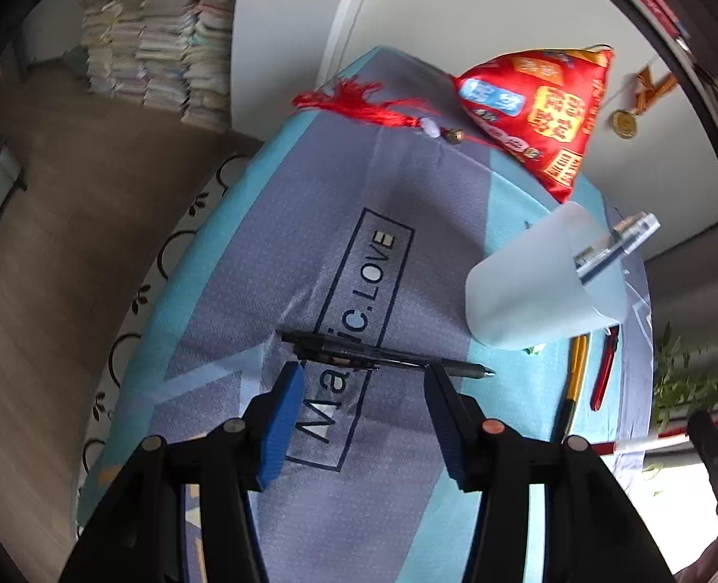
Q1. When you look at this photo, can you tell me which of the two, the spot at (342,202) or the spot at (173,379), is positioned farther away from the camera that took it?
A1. spot at (342,202)

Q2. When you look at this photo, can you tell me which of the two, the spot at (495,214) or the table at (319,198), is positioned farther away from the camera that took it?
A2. spot at (495,214)

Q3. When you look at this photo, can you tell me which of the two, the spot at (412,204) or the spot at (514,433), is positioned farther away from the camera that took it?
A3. spot at (412,204)

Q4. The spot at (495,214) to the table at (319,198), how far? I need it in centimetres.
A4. 15.6

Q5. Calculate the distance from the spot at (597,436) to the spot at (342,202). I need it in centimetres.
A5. 33.1

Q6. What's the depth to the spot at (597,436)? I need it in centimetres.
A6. 20.0

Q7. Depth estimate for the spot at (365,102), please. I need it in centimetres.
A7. 23.0

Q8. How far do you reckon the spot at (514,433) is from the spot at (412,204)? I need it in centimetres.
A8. 17.6

